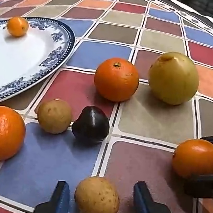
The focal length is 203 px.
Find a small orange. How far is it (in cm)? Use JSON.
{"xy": [195, 158], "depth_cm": 12.2}
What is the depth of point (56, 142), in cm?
15.4
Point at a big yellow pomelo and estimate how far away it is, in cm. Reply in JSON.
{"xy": [173, 77], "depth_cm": 15.6}
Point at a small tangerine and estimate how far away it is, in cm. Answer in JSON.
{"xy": [17, 26], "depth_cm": 24.1}
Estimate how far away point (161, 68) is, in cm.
16.0
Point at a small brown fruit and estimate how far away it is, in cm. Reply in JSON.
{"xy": [97, 198], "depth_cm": 10.8}
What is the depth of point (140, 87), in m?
0.199
